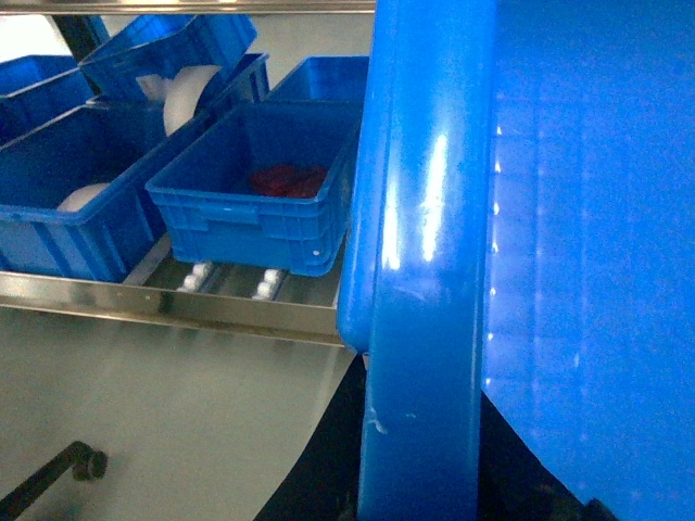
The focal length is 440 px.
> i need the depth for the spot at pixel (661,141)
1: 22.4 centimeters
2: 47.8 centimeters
1
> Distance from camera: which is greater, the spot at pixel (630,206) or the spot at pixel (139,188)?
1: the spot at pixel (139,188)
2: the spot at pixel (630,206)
1
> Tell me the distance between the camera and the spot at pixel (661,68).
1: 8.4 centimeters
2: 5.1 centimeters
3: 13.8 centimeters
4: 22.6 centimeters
4
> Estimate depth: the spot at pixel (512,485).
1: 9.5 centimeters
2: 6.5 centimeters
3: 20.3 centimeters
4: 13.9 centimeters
2
